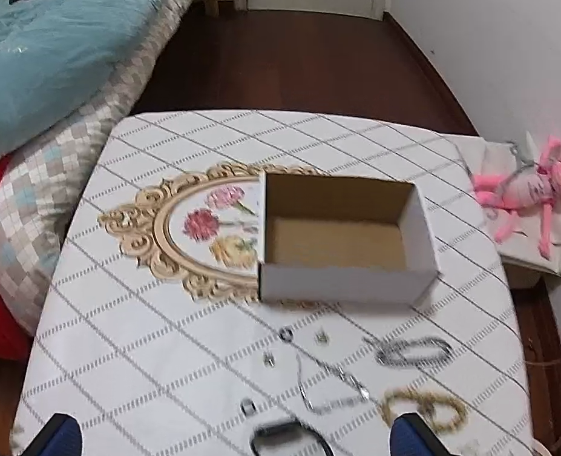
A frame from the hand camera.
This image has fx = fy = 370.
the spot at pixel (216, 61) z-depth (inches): 62.9
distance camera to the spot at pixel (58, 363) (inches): 12.5
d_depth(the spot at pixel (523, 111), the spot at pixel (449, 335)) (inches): 23.1
